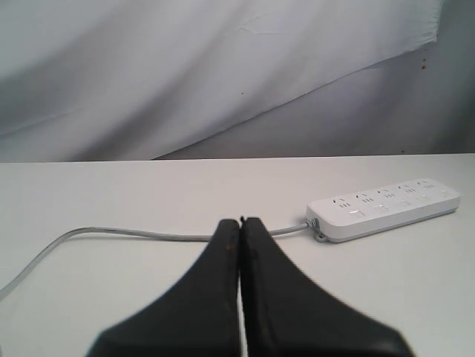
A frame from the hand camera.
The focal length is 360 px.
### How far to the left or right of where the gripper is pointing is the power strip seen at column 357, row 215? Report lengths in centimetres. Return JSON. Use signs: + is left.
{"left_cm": -16.2}

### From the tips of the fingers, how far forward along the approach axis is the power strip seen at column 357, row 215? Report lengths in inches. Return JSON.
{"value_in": 13.4}

